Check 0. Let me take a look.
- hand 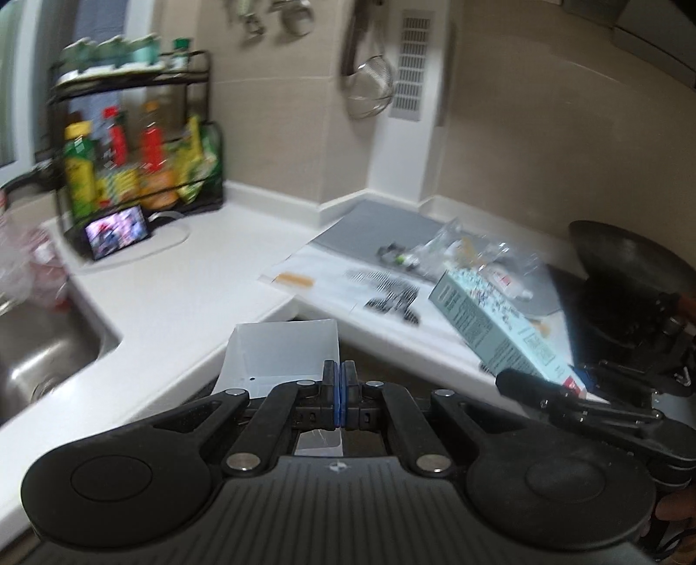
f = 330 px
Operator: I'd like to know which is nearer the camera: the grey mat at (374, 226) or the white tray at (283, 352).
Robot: white tray
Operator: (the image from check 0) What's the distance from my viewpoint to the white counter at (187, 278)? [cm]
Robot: 49.8
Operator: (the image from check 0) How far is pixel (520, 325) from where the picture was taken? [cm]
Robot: 20.1
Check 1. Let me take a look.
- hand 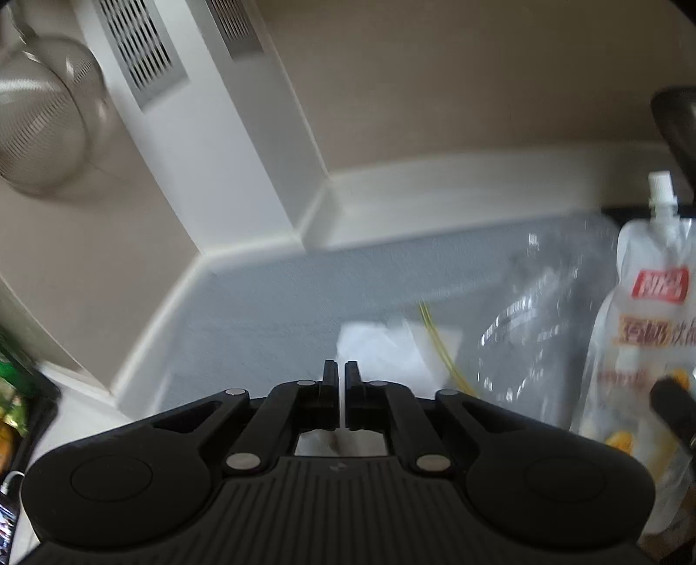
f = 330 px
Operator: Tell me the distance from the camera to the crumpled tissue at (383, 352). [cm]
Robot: 25.4
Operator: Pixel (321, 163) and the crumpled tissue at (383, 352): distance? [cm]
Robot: 29.9
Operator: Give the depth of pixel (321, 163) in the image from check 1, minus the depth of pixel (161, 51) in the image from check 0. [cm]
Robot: -8.4
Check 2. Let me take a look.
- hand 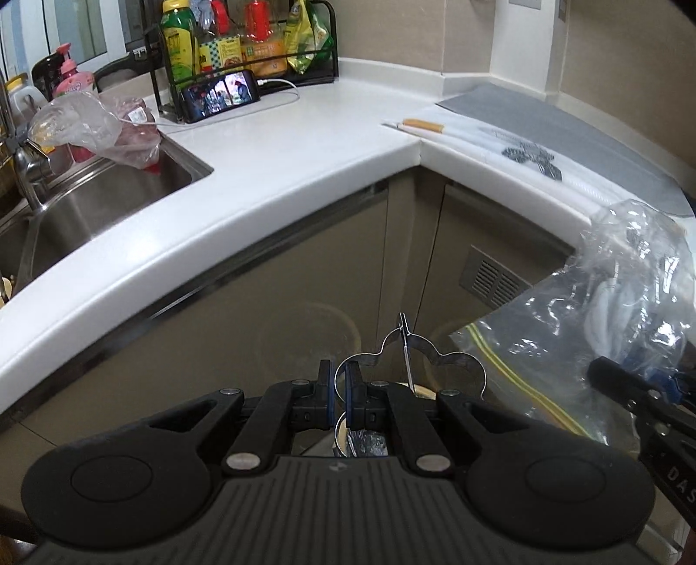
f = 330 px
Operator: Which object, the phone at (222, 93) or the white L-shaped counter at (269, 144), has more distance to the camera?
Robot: phone
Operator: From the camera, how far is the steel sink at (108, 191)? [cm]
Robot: 49.7
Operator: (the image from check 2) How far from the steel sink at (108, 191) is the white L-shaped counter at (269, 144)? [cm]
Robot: 37.9
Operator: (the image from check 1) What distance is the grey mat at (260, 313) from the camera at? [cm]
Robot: 32.3
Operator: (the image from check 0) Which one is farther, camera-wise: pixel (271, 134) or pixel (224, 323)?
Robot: pixel (271, 134)
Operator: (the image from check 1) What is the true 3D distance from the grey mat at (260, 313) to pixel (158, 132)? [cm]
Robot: 23.6
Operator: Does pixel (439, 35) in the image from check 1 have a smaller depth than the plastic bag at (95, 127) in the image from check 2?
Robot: yes
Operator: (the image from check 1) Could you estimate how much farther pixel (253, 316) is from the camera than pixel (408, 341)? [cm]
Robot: 6.8
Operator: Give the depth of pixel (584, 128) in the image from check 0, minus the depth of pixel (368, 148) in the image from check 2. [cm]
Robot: 21.2
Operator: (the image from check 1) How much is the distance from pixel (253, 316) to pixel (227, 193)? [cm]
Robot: 14.2
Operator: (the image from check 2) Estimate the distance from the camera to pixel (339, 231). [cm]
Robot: 41.0
